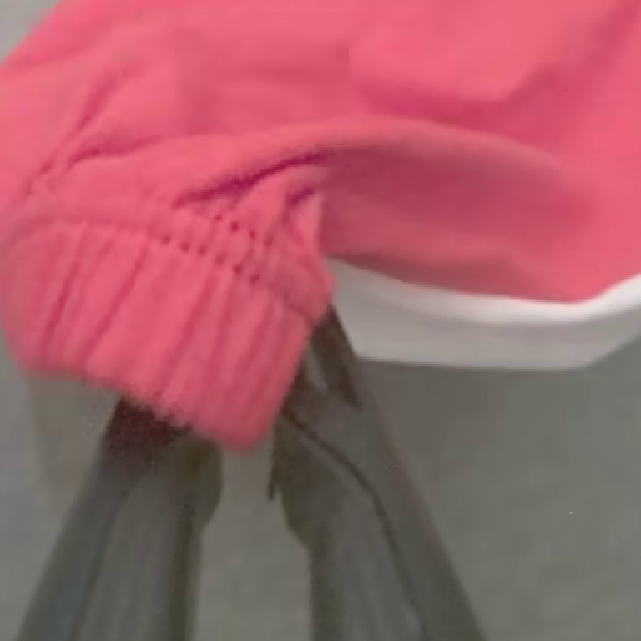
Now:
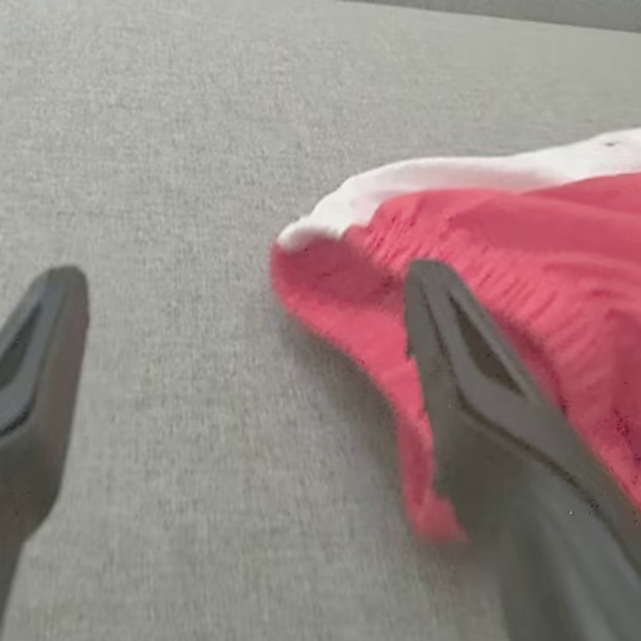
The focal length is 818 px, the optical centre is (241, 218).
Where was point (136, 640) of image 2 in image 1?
out of view
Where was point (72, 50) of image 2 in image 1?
out of view
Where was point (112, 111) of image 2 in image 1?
out of view
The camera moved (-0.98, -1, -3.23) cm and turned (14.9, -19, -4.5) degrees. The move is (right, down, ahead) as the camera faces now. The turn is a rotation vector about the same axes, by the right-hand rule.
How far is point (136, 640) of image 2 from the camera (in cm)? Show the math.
In image 1: out of view, so can't triangulate
Depth by eye ≈ 16.5 cm
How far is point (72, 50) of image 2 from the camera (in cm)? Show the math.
In image 1: out of view, so can't triangulate
Depth by eye ≈ 33.3 cm
